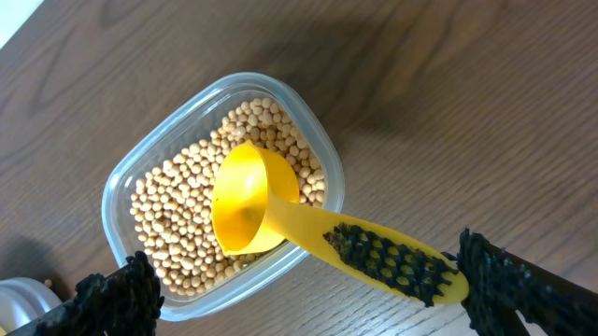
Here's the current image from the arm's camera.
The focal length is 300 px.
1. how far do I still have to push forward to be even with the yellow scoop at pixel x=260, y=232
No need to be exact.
The yellow scoop at pixel x=260, y=232 is 6 cm ahead.
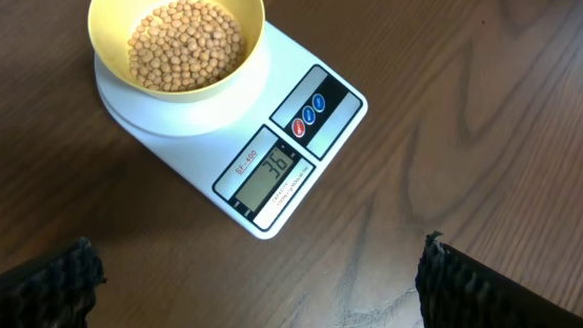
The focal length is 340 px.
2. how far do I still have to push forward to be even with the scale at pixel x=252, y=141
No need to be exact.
The scale at pixel x=252, y=141 is 18 cm ahead.
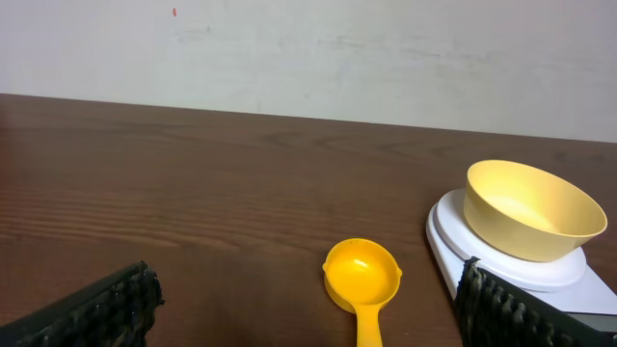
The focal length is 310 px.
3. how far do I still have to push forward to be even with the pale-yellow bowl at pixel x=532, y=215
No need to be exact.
The pale-yellow bowl at pixel x=532, y=215 is 21 cm ahead.
